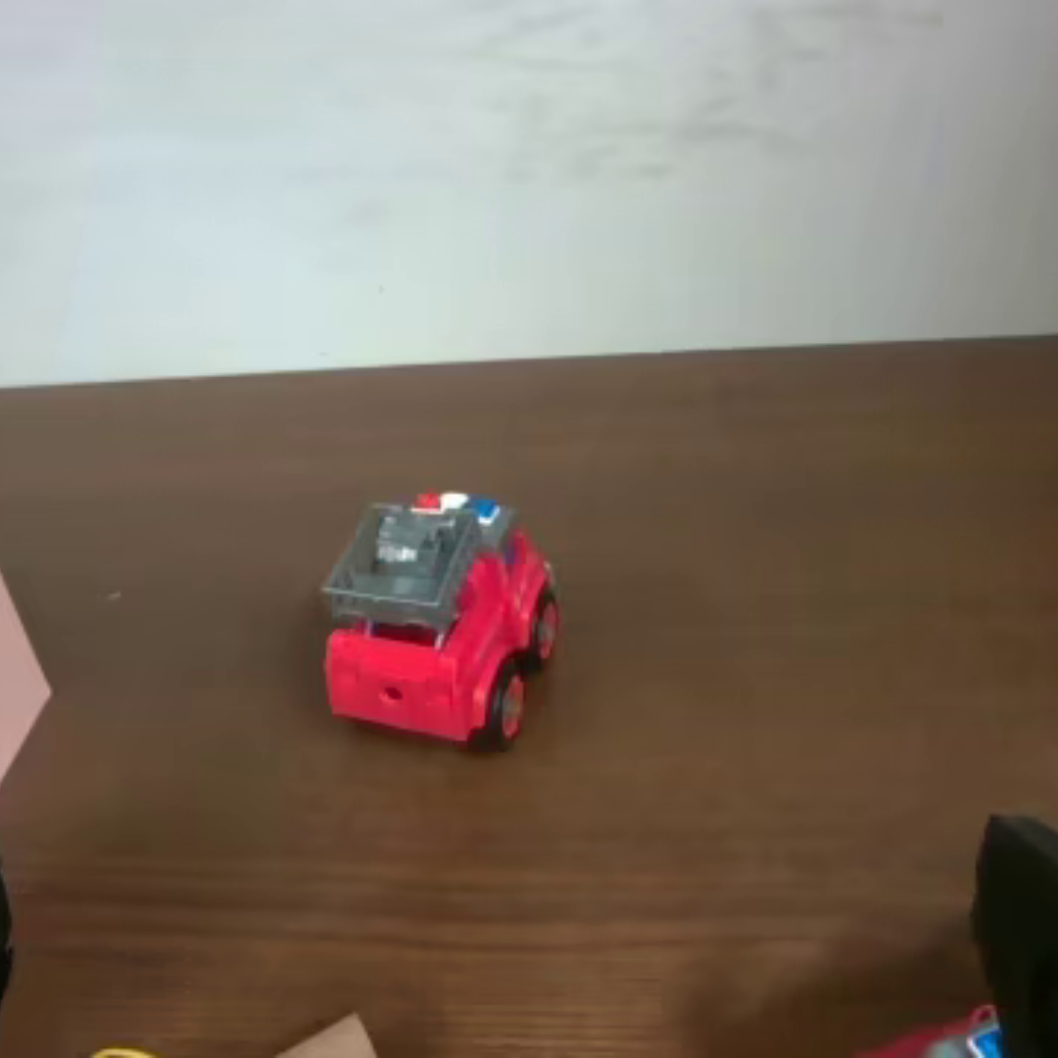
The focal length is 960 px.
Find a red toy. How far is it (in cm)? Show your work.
Location: (445, 592)
Edges: (414, 729), (467, 497)
Apparent size = √((467 - 414)² + (729 - 497)²) = 238 px
Actual size ≈ 8.0 cm
Depth = focal length × actual size / apparent size = 960 × 8.0 / 238 = 32.3 cm
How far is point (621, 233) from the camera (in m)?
0.571
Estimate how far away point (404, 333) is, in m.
0.612
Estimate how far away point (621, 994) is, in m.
0.255
